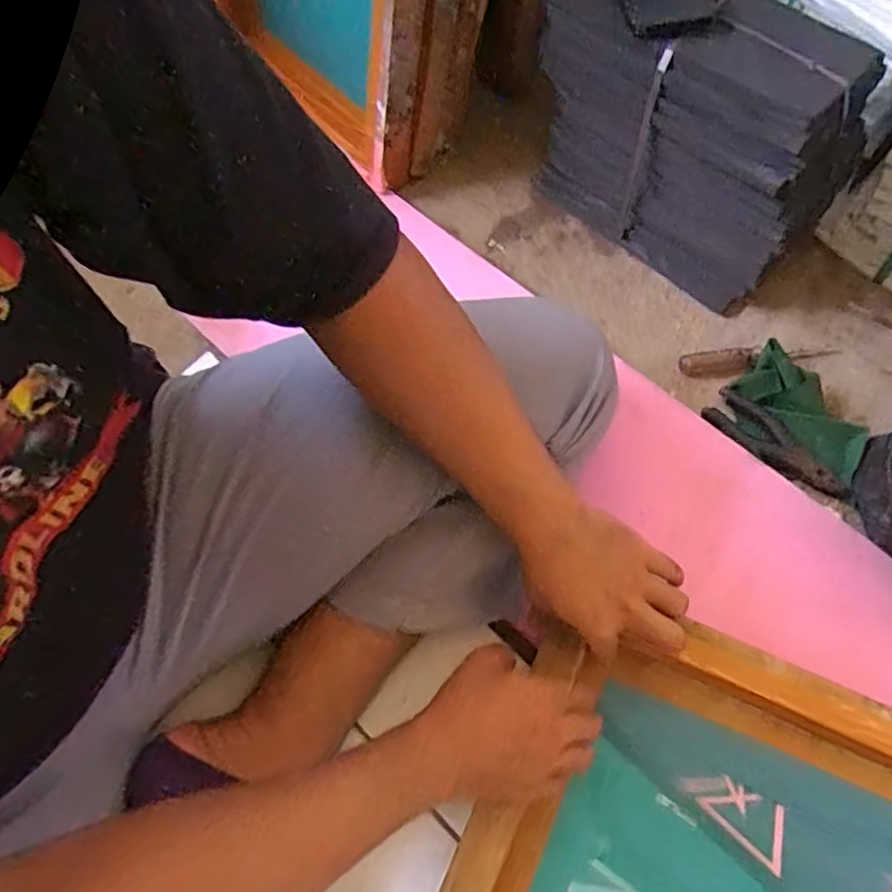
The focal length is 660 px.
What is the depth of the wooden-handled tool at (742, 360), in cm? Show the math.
Edges: (679, 357), (836, 357)
Actual size across the view ≈ 16.9 cm
Apparent size = 836 − 679 = 157 px
Distance from the camera = focal length × actual size ÷ apparent size = 660 × 16.9 ÷ 157 = 71.0 cm
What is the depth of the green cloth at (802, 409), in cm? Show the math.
Edges: (732, 382), (852, 484)
Actual size across the view ≈ 15.9 cm
Apparent size = √((852 − 732)² + (484 − 382)²) = 157 px
Distance from the camera = focal length × actual size ÷ apparent size = 660 × 15.9 ÷ 157 = 66.8 cm
